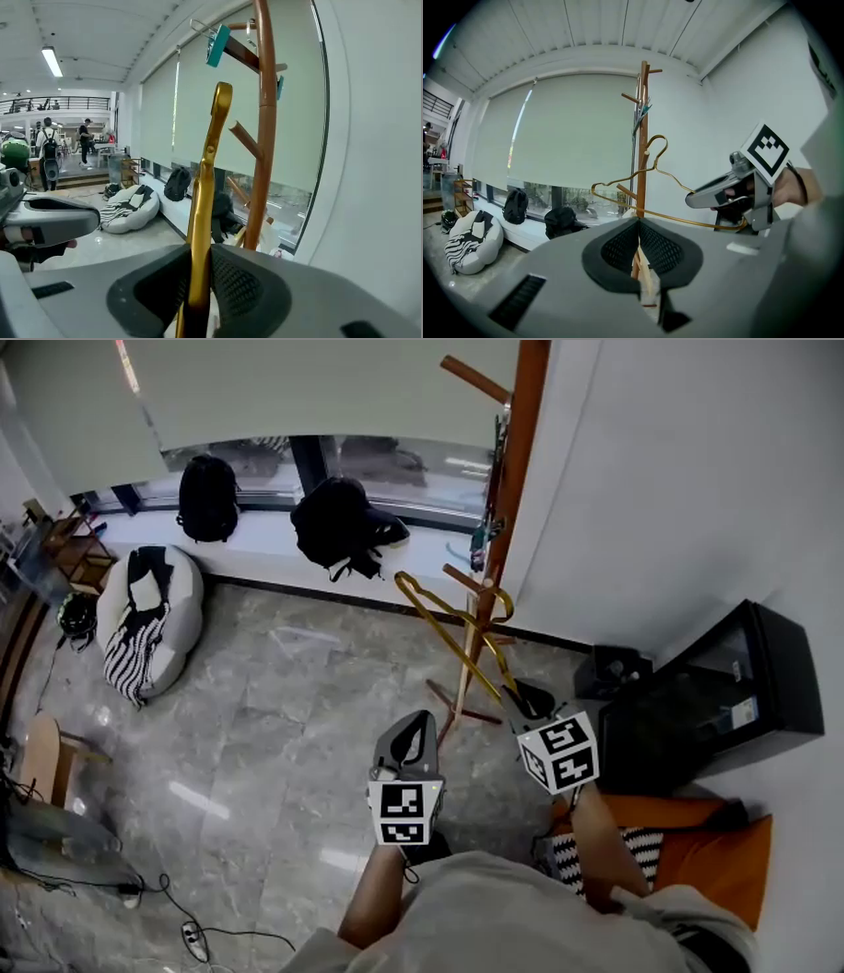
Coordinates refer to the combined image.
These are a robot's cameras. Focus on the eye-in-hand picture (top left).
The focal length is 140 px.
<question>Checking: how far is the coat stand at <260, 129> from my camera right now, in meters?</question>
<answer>0.244</answer>
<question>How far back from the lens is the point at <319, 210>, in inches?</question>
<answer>23.3</answer>
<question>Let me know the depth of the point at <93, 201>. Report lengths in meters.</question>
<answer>2.112</answer>
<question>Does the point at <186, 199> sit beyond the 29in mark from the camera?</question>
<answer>yes</answer>
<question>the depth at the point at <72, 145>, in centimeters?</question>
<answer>377.5</answer>
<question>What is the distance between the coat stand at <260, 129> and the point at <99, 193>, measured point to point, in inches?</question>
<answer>134.0</answer>
